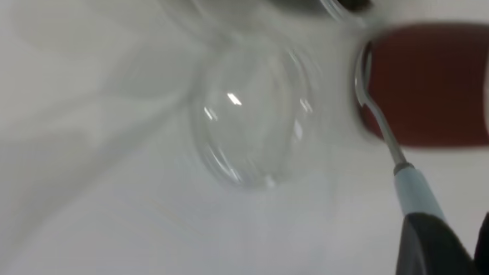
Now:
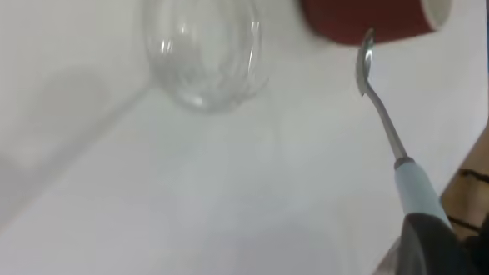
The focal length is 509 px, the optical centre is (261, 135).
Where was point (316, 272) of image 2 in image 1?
out of view
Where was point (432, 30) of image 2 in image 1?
out of view
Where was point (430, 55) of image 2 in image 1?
[488, 177]
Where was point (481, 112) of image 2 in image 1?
out of view
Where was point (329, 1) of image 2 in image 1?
[387, 99]
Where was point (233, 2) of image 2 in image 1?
[288, 83]
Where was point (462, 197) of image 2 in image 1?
out of view
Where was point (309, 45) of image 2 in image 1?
[360, 141]
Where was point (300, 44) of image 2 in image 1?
[350, 138]
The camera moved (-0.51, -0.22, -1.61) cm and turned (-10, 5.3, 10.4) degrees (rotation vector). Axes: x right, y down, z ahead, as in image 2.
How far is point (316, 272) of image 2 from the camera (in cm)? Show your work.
Same point in image 1: out of view, so can't triangulate
Depth ≈ 40.6 cm
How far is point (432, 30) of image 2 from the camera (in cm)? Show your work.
Same point in image 1: out of view, so can't triangulate
Depth ≈ 33.4 cm
